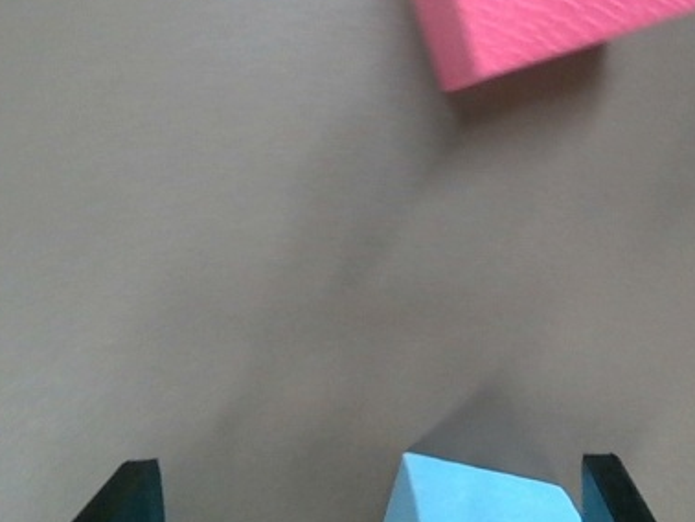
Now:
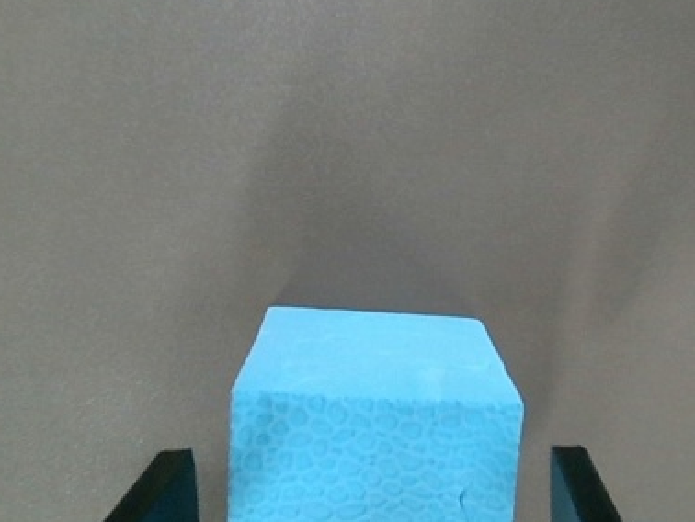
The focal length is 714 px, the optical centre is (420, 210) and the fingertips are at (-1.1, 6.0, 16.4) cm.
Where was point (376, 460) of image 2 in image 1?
out of view
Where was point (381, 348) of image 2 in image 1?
[505, 515]
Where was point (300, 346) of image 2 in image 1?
[449, 506]
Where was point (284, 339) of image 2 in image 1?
[433, 495]
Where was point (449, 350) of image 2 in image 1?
out of view
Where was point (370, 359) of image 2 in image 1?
out of view
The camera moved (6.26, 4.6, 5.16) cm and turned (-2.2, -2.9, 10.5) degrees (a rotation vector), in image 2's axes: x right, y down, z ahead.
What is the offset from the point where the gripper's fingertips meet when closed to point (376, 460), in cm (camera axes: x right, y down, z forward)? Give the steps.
Match in image 1: out of view, so can't triangulate
Estimated depth ~ 14.0 cm
Right of the camera = (x - centre x) * depth / focal length = (376 - 420) * 14.0 / 714 = -0.9 cm
Down from the camera = (y - centre y) * depth / focal length = (460 - 210) * 14.0 / 714 = 4.9 cm
Offset = (right, down, depth) - fingertips = (-0.9, 4.9, 14.0) - (-1.1, 6.0, 16.4) = (0.2, -1.1, -2.4) cm
Would the fingertips close on that exact spot? maybe
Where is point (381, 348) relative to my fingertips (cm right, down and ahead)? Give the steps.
Match in image 1: (505, 515)
Lens distortion: small
Corrected for the turn = (505, 515) rotated by (2.2, 2.9, -10.5) degrees = (592, 462)
Parallax in x = 592 - 381 = 211 px
Pixels from centre = 592 - 420 = 172 px
Depth = (focal length * move right - pixels from centre * move ahead) / parallax = (714 * 6.26 - 172 * 5.16) / 211 = (4469.64 - 887.52) / 211 = 3582.12 / 211 = 17.0 cm
Right of the camera = (x - centre x) * depth / focal length = (381 - 420) * 17.0 / 714 = -0.9 cm
Down from the camera = (y - centre y) * depth / focal length = (348 - 210) * 17.0 / 714 = 3.3 cm
Offset = (right, down, depth) - fingertips = (-0.9, 3.3, 17.0) - (-1.1, 6.0, 16.4) = (0.2, -2.7, 0.6) cm
Would the fingertips close on that exact spot? no
